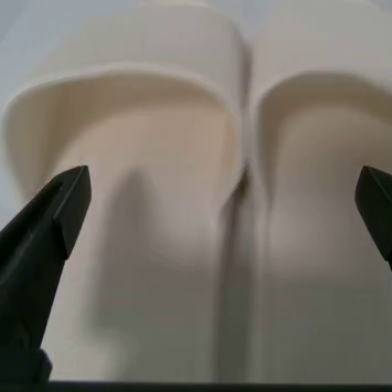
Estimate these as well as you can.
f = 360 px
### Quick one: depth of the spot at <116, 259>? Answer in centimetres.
Close to 15.2cm.

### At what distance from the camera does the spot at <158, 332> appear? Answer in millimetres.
Maybe 138mm.

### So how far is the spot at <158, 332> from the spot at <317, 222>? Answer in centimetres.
I get 7.9cm.

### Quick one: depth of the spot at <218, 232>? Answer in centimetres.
Around 15.3cm.

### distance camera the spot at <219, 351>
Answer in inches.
The camera is 5.3in from the spot at <219, 351>.

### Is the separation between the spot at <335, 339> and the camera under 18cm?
yes

